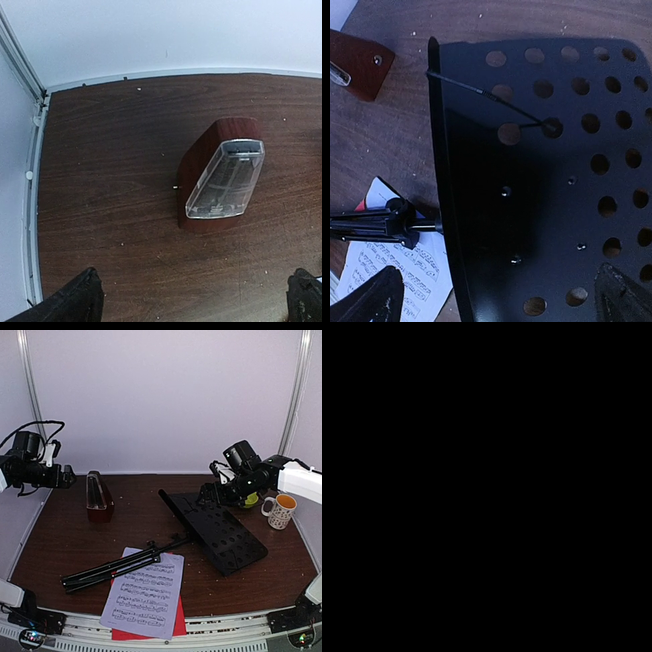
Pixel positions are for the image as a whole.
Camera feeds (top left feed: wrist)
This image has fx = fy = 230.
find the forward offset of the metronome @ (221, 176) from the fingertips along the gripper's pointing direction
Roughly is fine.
12 cm.
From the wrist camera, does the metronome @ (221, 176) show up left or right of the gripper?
Right.
